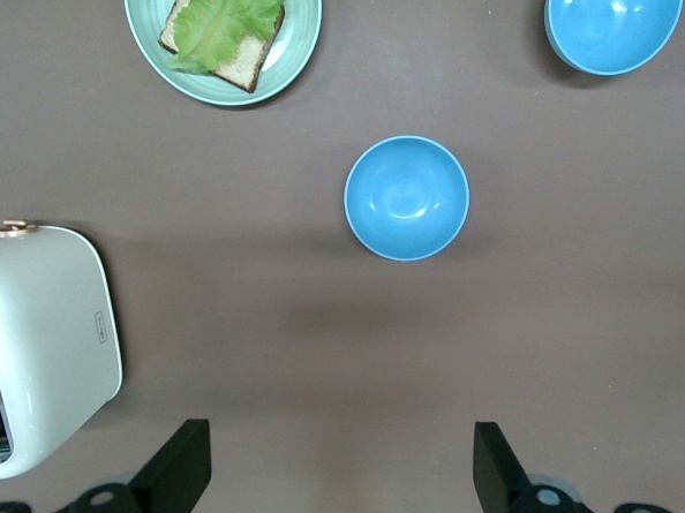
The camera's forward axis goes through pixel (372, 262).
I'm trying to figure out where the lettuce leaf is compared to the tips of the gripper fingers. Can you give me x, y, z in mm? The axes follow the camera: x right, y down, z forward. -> -137, -316, 281
